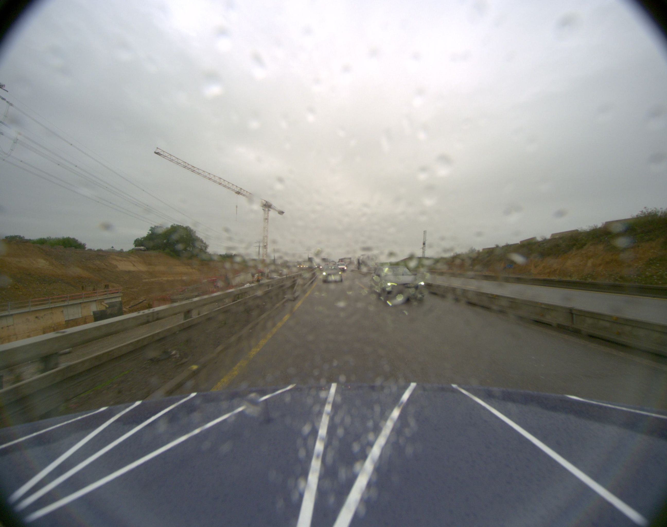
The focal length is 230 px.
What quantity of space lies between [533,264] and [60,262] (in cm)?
8435

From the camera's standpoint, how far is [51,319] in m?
30.8

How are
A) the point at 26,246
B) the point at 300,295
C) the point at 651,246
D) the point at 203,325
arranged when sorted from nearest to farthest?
the point at 203,325
the point at 300,295
the point at 651,246
the point at 26,246

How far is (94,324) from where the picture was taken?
36027 millimetres

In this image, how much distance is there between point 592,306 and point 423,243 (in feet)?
234

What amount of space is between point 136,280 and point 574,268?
92003 mm

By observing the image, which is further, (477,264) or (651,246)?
(477,264)

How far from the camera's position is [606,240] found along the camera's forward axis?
56.5 feet

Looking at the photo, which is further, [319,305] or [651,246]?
[651,246]

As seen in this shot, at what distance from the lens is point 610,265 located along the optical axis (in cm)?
1570

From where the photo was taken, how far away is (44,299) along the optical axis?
32.3 m

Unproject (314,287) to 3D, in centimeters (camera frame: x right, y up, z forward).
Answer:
(-154, -155, 1743)

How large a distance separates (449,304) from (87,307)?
1956 inches

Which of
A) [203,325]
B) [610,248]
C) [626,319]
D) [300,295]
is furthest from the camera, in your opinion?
[610,248]

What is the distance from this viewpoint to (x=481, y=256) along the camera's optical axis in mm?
35951

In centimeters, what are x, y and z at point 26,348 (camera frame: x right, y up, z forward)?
(-3686, -984, 2797)

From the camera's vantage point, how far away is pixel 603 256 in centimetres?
1663

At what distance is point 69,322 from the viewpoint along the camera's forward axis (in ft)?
107

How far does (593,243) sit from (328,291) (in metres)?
21.2

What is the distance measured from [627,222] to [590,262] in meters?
3.38

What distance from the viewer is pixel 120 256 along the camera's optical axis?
239 ft

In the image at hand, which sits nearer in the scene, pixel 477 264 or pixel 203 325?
pixel 203 325

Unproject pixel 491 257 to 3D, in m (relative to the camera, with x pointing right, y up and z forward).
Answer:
(22.54, 1.18, 33.70)
